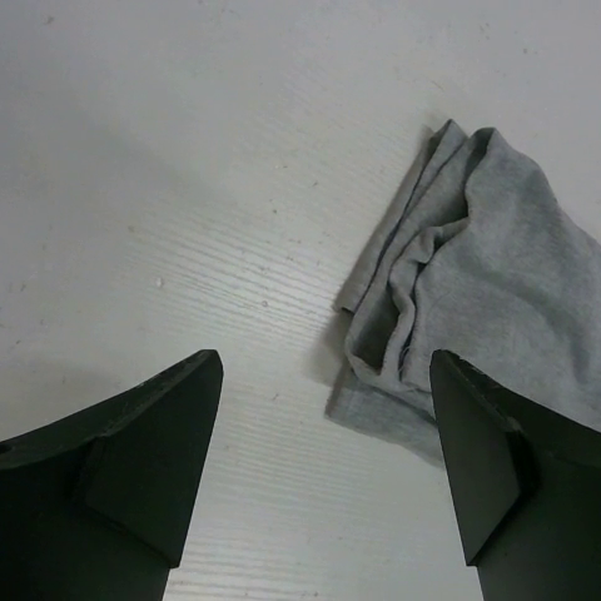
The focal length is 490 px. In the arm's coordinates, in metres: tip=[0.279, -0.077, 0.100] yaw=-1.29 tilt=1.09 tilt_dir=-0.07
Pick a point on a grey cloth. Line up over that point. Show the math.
Grey cloth: pixel (475, 268)
Where the gripper would land: (222, 361)
Gap right in the picture ≈ 0.137 m
Gap up in the picture ≈ 0.051 m
Picture right, in the arm's axes = (cos(yaw), sin(yaw)) = (cos(-1.29), sin(-1.29)) = (0.277, -0.961)
Picture up, in the arm's axes = (-sin(yaw), cos(yaw)) = (0.961, 0.277)
Move = gap right * picture right + gap up * picture up = 0.137 * (0.277, -0.961) + 0.051 * (0.961, 0.277) = (0.087, -0.118) m
Target = tip + move = (0.279, -0.077) + (0.087, -0.118) = (0.366, -0.195) m
Length of the move = sqrt(0.087^2 + (-0.118)^2) = 0.147 m
Already lined up (within 0.02 m)? 0.147 >= 0.02, so no
